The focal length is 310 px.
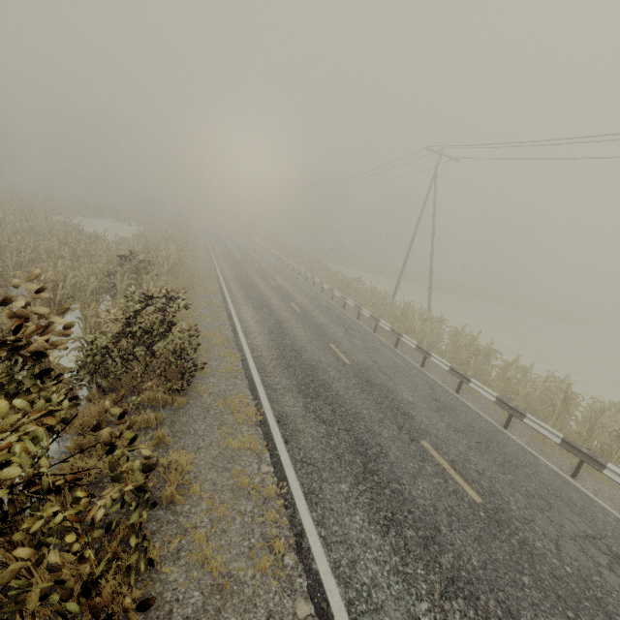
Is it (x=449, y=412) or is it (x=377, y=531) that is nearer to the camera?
(x=377, y=531)

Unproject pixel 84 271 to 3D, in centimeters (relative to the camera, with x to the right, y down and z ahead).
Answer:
(-847, -144, 1166)

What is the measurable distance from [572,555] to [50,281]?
14463 millimetres

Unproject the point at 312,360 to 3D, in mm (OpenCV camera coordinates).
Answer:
(85, 1788, 10898)

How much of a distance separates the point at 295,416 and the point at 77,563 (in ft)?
18.3

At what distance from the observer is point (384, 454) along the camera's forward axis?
272 inches

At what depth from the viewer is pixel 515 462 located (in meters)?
7.89

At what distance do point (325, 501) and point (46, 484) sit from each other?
167 inches

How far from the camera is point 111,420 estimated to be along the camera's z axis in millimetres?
6438

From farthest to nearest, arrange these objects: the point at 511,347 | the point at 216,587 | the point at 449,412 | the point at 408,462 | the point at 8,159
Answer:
1. the point at 8,159
2. the point at 511,347
3. the point at 449,412
4. the point at 408,462
5. the point at 216,587

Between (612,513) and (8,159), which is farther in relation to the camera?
(8,159)

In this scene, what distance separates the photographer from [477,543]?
17.2 ft

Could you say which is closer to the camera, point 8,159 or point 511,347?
point 511,347

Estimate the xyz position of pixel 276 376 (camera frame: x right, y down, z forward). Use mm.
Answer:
(-1011, 2007, 9375)

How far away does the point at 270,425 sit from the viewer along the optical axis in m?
7.17

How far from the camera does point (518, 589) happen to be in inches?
183

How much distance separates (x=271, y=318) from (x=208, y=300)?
3.46 m

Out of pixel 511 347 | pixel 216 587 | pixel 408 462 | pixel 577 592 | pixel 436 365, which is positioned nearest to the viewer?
pixel 216 587

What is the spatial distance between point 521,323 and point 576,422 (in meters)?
30.5
